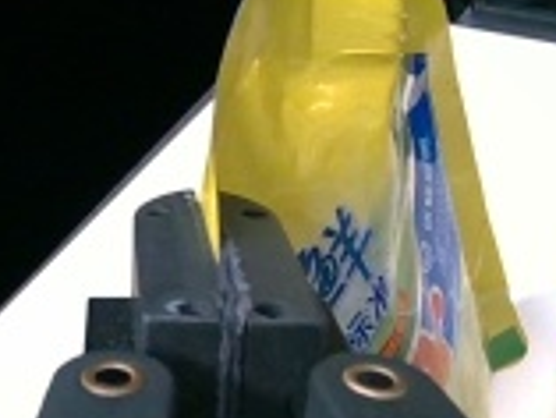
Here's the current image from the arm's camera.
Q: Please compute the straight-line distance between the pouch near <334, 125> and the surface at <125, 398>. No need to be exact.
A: About 0.08 m
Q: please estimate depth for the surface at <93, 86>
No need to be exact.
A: About 1.11 m
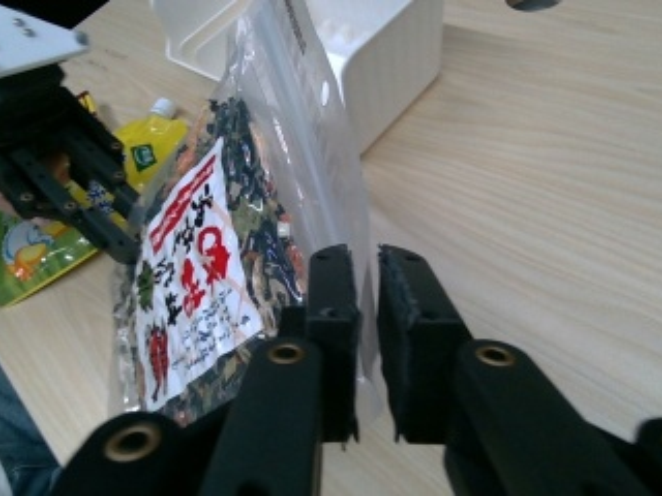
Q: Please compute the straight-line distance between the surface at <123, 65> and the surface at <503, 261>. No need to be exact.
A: About 0.49 m
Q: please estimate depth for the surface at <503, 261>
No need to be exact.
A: About 0.27 m
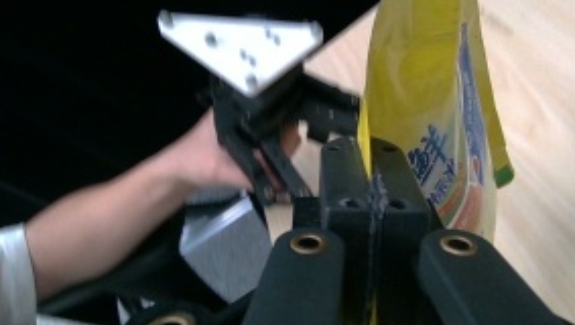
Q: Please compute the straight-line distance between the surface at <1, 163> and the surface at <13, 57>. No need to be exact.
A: About 0.31 m
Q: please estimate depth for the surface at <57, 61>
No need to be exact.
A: About 1.05 m
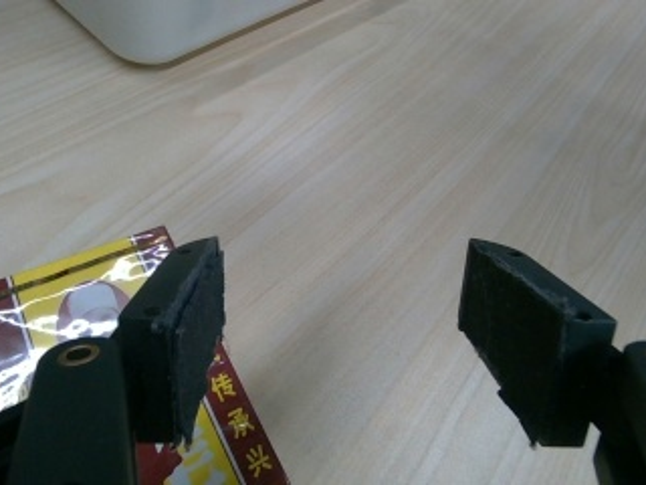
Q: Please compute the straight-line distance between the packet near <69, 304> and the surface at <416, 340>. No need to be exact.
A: About 0.12 m
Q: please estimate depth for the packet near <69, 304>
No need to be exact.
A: About 0.12 m
